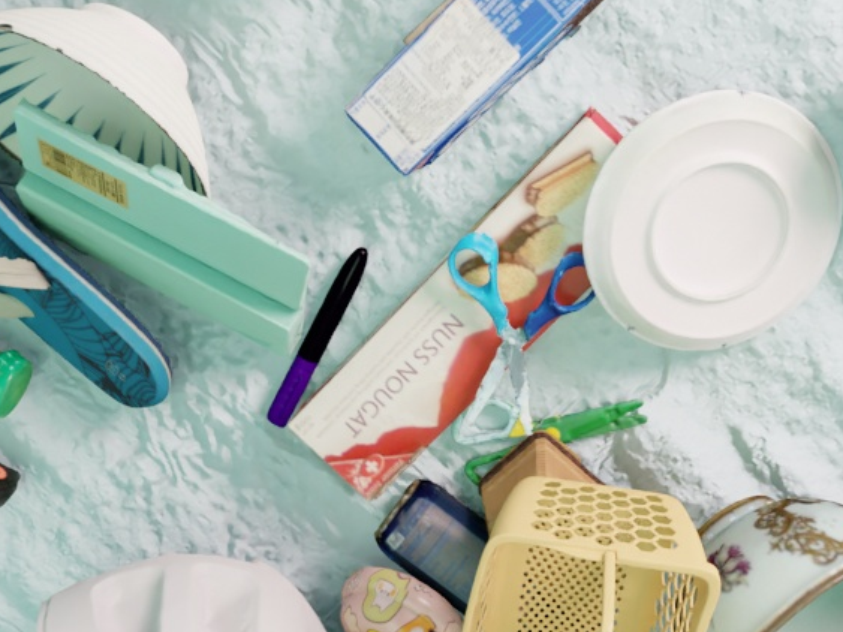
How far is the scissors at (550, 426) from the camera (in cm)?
86.0
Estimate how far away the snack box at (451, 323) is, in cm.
82.8
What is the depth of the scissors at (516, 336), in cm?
79.8
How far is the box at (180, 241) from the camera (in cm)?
81.0
